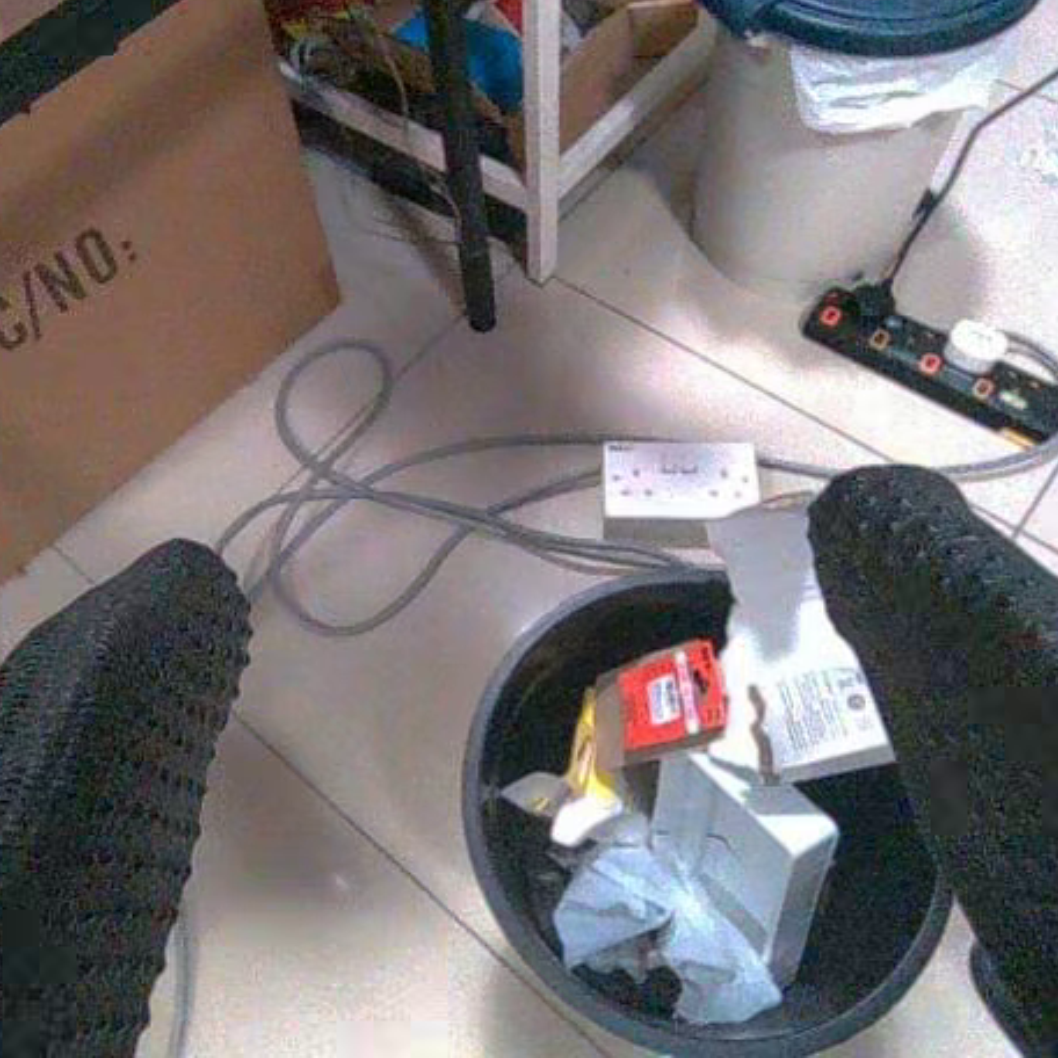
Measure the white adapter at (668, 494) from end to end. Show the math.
Actual size ≈ 13.9 cm
Edges: (604, 494), (759, 494)
Size in pixels = 759 − 604 = 155 px
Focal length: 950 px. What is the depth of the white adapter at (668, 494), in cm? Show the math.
Depth = focal length × actual size / size in pixels = 950 × 13.9 / 155 = 85.2 cm
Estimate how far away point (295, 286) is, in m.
0.97
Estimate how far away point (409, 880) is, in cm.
74.9
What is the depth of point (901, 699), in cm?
8.5
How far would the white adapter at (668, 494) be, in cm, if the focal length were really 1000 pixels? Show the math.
Depth = focal length × actual size / size in pixels = 1000 × 13.9 / 155 = 89.7 cm
